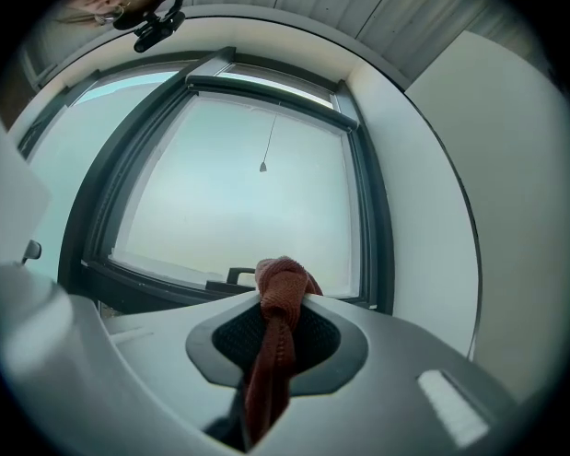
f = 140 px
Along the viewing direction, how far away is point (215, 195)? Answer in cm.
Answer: 37.7
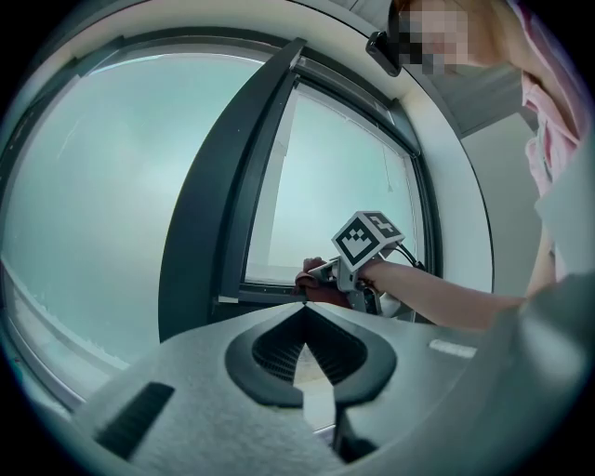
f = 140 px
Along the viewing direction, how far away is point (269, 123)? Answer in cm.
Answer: 27.8
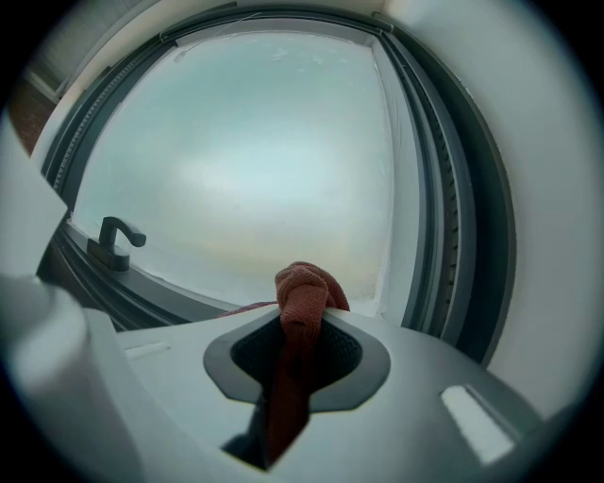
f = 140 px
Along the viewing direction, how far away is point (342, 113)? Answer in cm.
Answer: 17.1
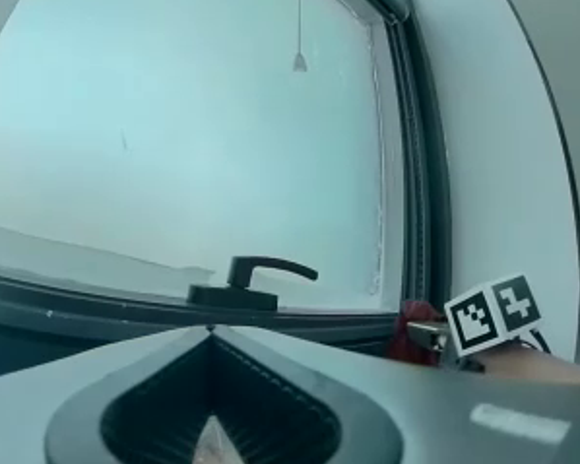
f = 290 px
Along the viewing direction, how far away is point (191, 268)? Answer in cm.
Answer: 32.7
